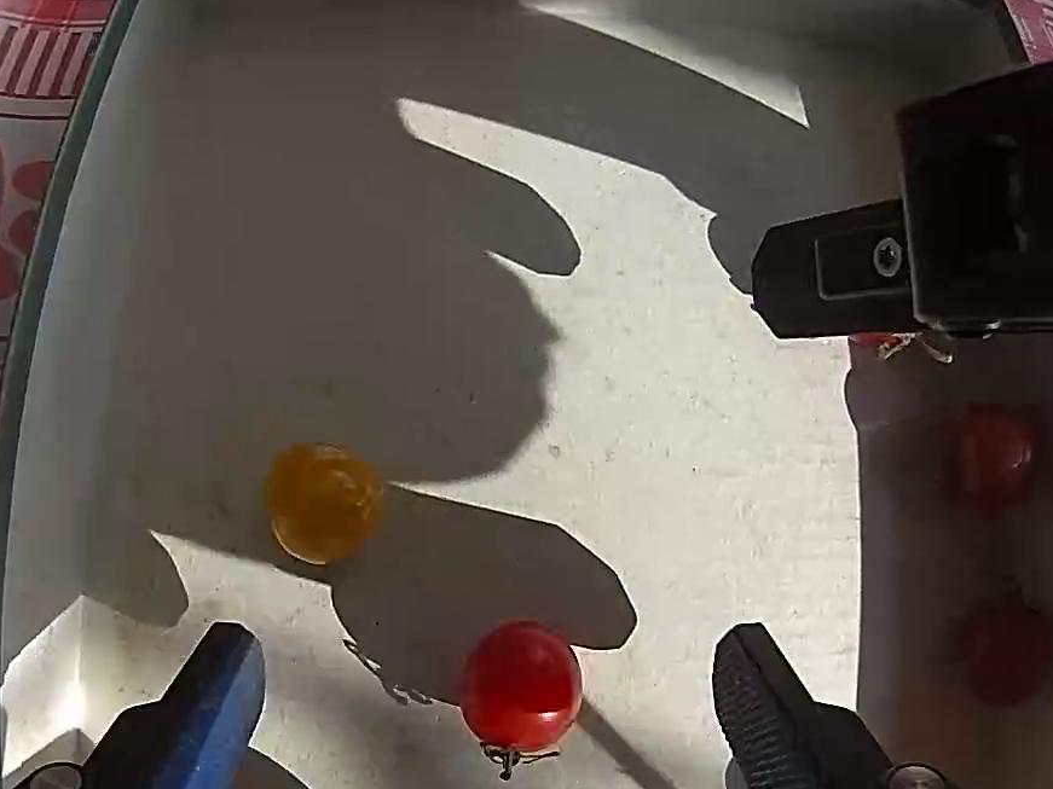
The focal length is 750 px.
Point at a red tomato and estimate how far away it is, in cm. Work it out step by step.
Location: (520, 684)
Opposite edges: (467, 728), (577, 658)
Apparent span = sqrt((577 - 467)^2 + (728 - 658)^2) = 130 px
Actual span: about 2.2 cm
Distance from the camera = focal length * actual span / apparent span = 750 * 2.2 / 130 = 12.7 cm
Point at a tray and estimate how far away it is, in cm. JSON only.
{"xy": [93, 289], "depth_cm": 14.0}
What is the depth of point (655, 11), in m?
0.164
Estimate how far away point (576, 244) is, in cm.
15.2
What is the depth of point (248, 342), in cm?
14.9
